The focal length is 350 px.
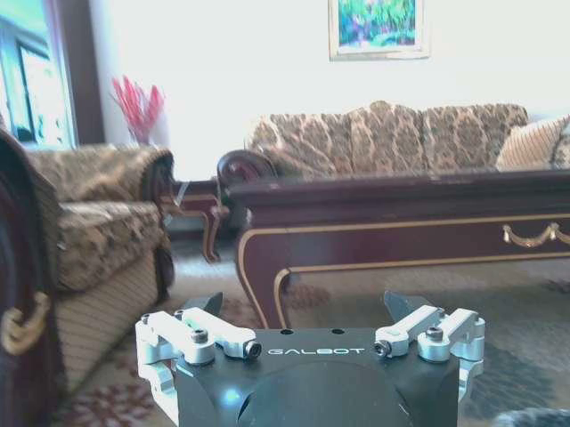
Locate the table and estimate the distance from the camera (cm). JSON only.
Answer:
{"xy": [400, 209], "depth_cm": 77.9}

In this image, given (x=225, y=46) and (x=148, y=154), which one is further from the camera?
(x=225, y=46)

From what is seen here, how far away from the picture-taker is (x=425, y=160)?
98.48 inches

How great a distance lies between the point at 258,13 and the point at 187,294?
2194 millimetres

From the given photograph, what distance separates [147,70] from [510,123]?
8.908 ft

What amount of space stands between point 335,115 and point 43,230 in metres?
2.143

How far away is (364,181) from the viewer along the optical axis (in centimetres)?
73.1

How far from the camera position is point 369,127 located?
2.501 meters

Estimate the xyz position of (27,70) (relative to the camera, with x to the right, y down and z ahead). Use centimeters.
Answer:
(-175.8, -100.5, 235.2)

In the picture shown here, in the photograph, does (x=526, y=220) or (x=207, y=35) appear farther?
(x=207, y=35)

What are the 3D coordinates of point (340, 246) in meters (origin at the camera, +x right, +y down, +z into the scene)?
(0.122, 0.064, 0.792)

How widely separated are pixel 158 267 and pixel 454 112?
7.364 ft

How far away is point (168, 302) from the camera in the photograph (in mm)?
1463

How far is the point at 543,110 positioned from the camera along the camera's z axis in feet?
9.064

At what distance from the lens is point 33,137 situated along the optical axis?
2.437 meters

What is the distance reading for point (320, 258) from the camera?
796 millimetres

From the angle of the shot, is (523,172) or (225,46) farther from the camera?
(225,46)

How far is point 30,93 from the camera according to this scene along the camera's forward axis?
2384 mm
